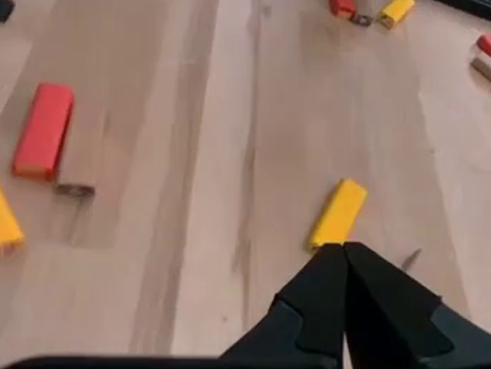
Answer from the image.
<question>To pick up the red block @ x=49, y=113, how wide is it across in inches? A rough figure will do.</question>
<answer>1</answer>
